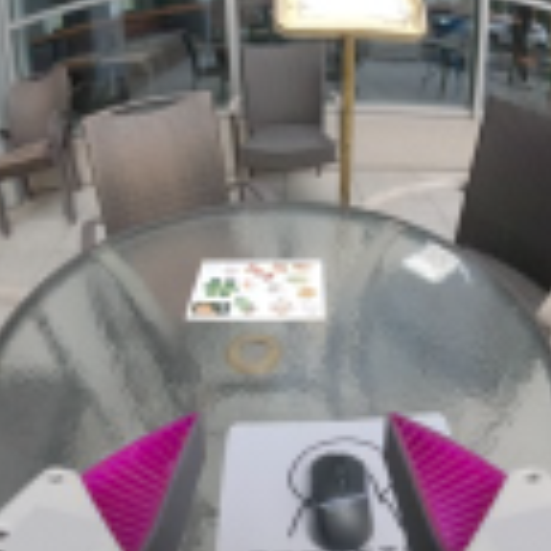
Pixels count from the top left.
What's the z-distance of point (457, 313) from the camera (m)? about 0.63 m
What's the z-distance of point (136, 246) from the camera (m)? about 0.83 m
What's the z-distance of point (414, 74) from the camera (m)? about 2.76 m
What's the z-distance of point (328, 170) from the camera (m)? about 2.83 m
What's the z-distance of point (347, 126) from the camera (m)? about 1.24 m
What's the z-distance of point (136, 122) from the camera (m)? about 1.37 m
